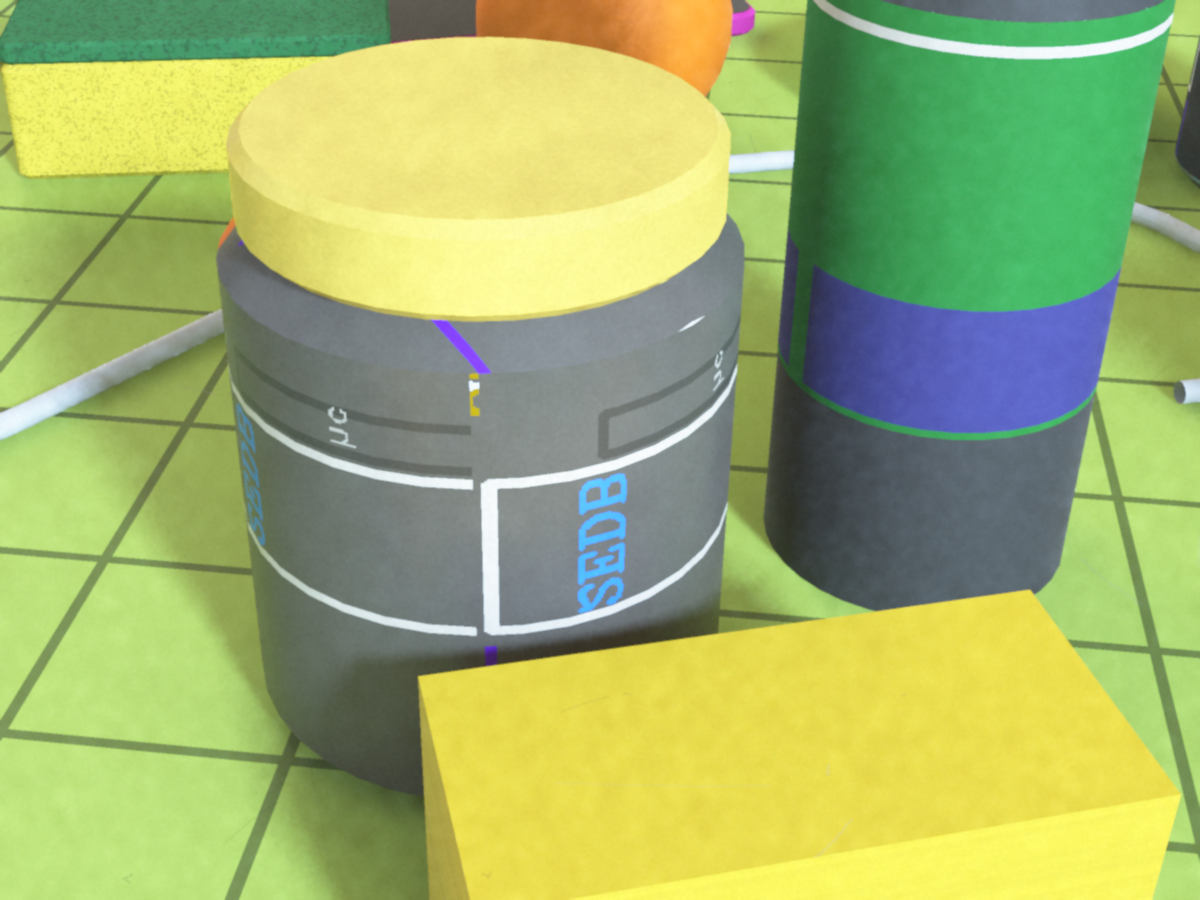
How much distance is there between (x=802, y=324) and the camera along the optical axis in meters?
0.31

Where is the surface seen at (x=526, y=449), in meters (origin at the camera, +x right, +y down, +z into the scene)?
(-0.010, 0.000, 0.235)

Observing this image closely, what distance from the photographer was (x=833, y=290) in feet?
0.97

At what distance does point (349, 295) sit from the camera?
0.23 m

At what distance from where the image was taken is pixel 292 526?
0.25 metres

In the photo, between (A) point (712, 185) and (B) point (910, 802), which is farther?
(A) point (712, 185)

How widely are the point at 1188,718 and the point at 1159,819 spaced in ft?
0.28

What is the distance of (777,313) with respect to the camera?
42.2cm

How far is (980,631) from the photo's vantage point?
0.803 ft

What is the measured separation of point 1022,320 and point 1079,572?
6.9 cm

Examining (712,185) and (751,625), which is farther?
(751,625)

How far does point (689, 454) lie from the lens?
253mm

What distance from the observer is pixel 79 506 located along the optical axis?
0.35 m

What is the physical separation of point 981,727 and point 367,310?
0.10m

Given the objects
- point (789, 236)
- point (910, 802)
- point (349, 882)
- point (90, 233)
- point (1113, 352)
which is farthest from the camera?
point (90, 233)

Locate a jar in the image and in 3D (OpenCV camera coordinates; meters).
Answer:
(475,371), at (-0.017, -0.010, 0.228)

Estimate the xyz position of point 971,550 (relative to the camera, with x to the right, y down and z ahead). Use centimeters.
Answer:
(6.8, 1.8, 31.3)

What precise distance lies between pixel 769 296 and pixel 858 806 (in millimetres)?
230
